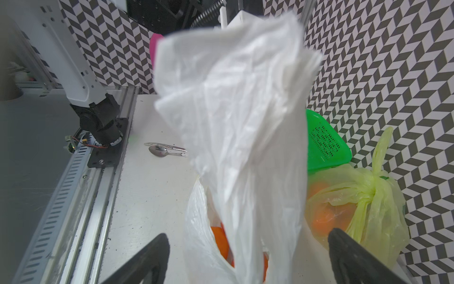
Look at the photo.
Q: Which sideways direction, right or left, would not bring the gripper nearer to the orange at (x=329, y=216) as the camera sees it?
A: Left
Q: Should a planner that only sees the left half of the picture be able to grasp the orange at (x=329, y=216)?
A: No
